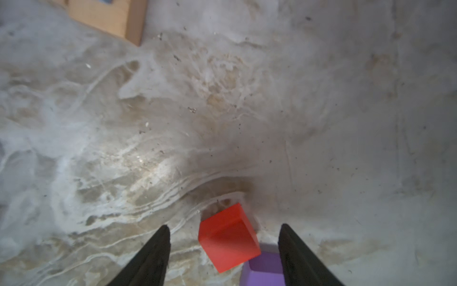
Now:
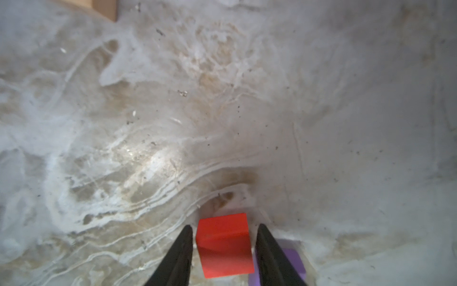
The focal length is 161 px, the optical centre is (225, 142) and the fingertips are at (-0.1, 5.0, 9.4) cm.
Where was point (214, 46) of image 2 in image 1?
[222, 73]
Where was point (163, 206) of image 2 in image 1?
[165, 209]
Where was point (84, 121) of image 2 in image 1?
[99, 129]
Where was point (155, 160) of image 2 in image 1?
[162, 167]
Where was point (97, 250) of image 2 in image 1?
[96, 251]
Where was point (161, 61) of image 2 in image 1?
[175, 82]
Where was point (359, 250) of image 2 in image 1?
[339, 255]
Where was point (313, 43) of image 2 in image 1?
[303, 77]
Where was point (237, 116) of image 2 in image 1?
[238, 132]
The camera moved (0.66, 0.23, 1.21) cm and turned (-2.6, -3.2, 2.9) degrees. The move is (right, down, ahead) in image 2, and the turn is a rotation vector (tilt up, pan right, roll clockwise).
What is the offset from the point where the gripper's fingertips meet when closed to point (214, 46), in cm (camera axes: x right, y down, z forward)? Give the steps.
Same point in image 1: (222, 73)
Lens distortion: small
With the camera's turn undone = (222, 73) rotated by (2.6, 3.2, -2.9) degrees = (227, 64)
Disparity in y = 64 - 46 = 18 px
Pixels from centre = 64 - 142 = -78 px
Depth = (focal length * move down - pixels from centre * move ahead) / disparity = (161 * 0.23 - (-78) * 1.21) / 18 = (37.03 - (-94.38)) / 18 = 131.41 / 18 = 7.3 cm
Right of the camera: about -0.5 cm
Down from the camera: about -4.1 cm
Offset = (right, down, depth) - fingertips = (-0.5, -4.1, 7.3) - (-0.1, 5.0, 9.4) = (-0.4, -9.1, -2.1) cm
Between the fingers? no
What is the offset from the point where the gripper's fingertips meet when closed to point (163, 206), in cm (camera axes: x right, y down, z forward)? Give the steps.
Same point in image 1: (165, 209)
Lens distortion: small
With the camera's turn undone = (165, 209) rotated by (2.6, 3.2, -2.9) degrees = (179, 202)
Disparity in x = 179 - 163 = 16 px
Pixels from centre = 179 - 225 = -46 px
Depth = (focal length * move right - pixels from centre * move ahead) / disparity = (161 * 0.66 - (-46) * 1.21) / 16 = (106.26 - (-55.66)) / 16 = 161.92 / 16 = 10.1 cm
Right of the camera: about -3.9 cm
Down from the camera: about 3.7 cm
Offset = (right, down, depth) - fingertips = (-3.9, 3.7, 10.1) - (-0.1, 5.0, 9.4) = (-3.8, -1.3, 0.7) cm
Between the fingers? maybe
